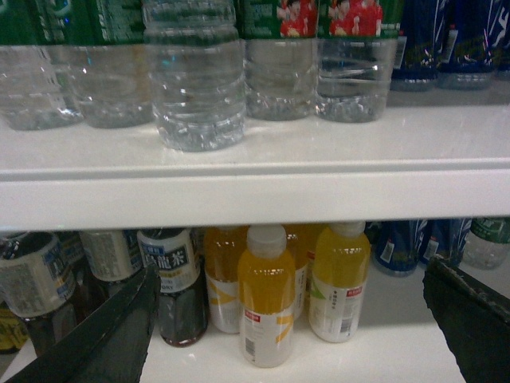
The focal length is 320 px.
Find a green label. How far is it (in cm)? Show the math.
Position in the image: (363, 19)
Endpoints: (319, 19), (400, 19)
Size in pixels = 400 - 319 = 81 px
Physical size ~ 5.8 cm
Depth = focal length * physical size / size in pixels = 320 * 5.8 / 81 = 22.9 cm
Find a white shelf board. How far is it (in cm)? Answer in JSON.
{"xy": [397, 345], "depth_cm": 41.3}
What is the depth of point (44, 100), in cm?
24.4
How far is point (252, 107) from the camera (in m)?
0.272
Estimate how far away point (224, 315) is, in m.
0.403
